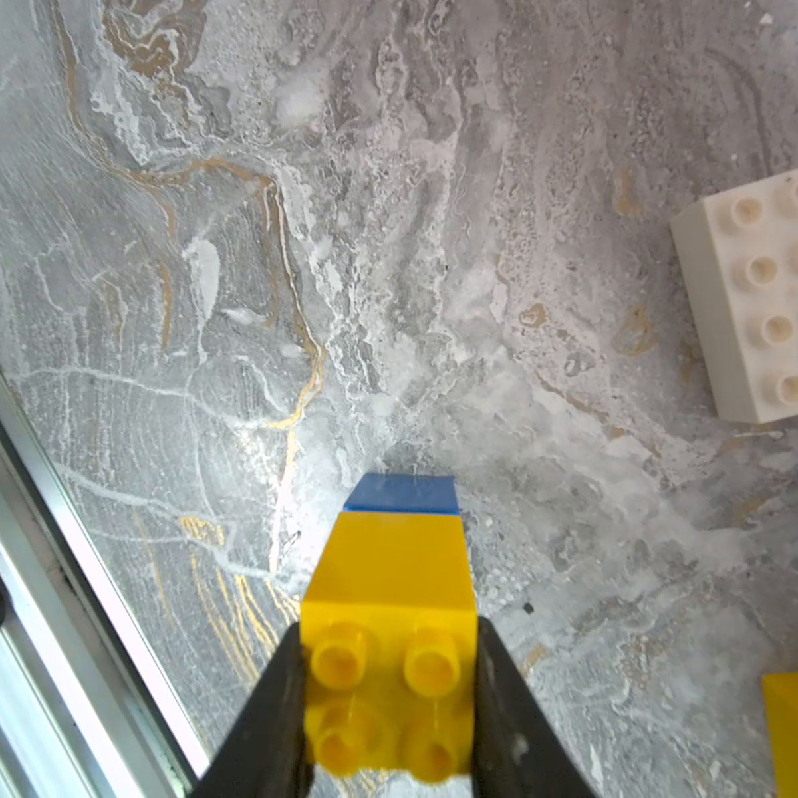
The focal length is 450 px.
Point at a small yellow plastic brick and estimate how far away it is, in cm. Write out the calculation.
Location: (388, 605)
Edges: (302, 643), (475, 650)
Size in pixels = sqrt((475 - 302)**2 + (650 - 643)**2) = 173 px
Real size ~ 3.1 cm
Depth = focal length * real size / size in pixels = 450 * 3.1 / 173 = 8.1 cm
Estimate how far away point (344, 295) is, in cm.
16.0
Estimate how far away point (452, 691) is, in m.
0.077
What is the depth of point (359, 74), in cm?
15.9
